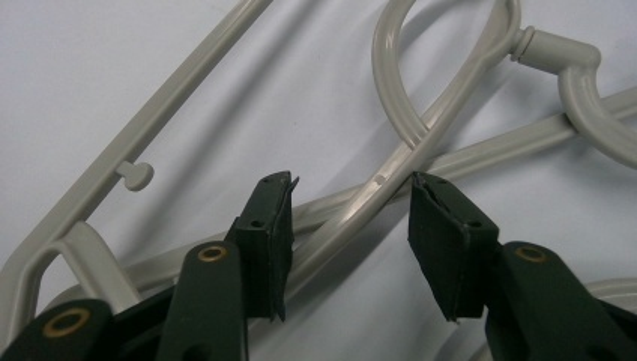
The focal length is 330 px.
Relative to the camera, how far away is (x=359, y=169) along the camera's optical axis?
133 mm

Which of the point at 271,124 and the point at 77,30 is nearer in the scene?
the point at 271,124

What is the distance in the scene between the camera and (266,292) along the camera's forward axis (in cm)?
7.4

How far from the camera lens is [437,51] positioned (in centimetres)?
15.2

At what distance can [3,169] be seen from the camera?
0.151m

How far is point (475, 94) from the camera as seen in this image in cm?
14.1

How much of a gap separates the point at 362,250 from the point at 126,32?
17.3 cm

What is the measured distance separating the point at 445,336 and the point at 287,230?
0.065m

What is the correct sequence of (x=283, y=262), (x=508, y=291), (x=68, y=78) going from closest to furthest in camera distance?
(x=508, y=291) → (x=283, y=262) → (x=68, y=78)

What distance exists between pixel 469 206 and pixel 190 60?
11.2 centimetres

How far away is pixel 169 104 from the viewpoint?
118mm

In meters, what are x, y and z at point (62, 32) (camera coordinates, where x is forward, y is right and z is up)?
(0.184, -0.146, 0.084)

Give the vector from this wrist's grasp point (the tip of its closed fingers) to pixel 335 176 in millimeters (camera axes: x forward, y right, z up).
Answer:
(19, -3, 9)

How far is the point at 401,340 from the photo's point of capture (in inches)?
4.23

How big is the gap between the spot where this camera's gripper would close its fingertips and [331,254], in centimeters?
2.7

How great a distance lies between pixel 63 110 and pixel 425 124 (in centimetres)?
17.2

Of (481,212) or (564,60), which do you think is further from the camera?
(564,60)

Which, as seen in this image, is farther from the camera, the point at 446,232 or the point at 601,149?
the point at 601,149

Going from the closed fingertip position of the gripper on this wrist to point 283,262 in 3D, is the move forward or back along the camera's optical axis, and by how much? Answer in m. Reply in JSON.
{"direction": "back", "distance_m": 0.032}

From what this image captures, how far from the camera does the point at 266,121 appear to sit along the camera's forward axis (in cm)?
14.7

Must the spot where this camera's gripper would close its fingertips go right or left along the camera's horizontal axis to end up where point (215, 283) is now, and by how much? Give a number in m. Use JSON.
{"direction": "left", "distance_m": 0.029}

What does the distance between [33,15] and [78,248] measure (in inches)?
7.07

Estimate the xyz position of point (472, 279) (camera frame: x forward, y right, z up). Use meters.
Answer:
(0.071, 0.034, -0.022)

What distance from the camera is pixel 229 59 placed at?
0.163 m

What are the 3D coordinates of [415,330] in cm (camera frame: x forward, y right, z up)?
(10.8, 3.2, -5.0)

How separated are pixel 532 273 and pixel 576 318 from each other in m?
0.011

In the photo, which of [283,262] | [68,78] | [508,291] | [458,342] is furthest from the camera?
[68,78]
